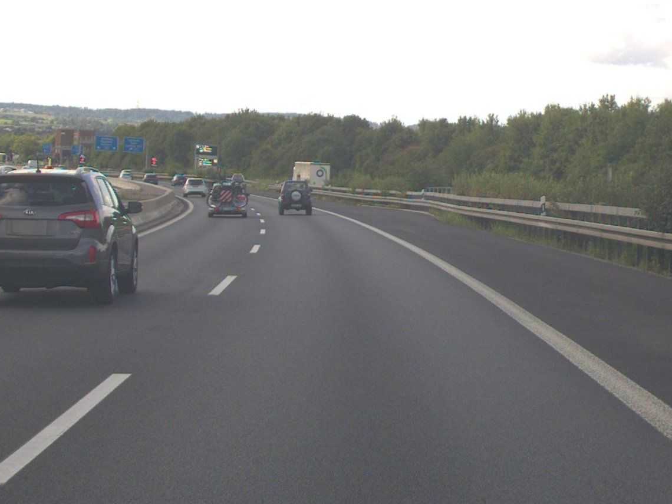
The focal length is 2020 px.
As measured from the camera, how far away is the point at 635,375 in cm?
1666

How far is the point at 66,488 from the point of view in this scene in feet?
33.7

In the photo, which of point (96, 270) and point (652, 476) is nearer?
point (652, 476)

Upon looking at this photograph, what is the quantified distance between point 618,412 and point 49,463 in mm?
4460

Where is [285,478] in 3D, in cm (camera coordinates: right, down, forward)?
(-26, 118, 1065)

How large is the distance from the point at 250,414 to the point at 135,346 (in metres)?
5.52

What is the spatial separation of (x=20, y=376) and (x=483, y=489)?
22.8 ft

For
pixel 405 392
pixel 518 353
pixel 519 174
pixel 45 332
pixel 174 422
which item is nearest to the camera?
pixel 174 422

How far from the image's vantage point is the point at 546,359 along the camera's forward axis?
18.2m

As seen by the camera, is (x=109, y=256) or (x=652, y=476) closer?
(x=652, y=476)

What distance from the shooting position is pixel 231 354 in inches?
719

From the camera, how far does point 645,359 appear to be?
18.0 meters

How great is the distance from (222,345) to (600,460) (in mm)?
8153

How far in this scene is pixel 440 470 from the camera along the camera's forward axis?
10995 mm

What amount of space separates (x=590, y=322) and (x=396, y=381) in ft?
24.5

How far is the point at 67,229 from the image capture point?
77.0ft

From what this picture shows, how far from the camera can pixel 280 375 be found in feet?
53.8

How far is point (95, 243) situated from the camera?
23.5 meters

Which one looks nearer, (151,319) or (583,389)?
(583,389)

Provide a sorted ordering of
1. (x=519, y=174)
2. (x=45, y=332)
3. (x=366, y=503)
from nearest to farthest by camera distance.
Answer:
(x=366, y=503) < (x=45, y=332) < (x=519, y=174)

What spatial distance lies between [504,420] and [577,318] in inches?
418

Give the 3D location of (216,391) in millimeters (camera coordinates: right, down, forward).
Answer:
(-880, 1019, 14944)

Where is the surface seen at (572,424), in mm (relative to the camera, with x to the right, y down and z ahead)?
(1542, 1122, 13174)
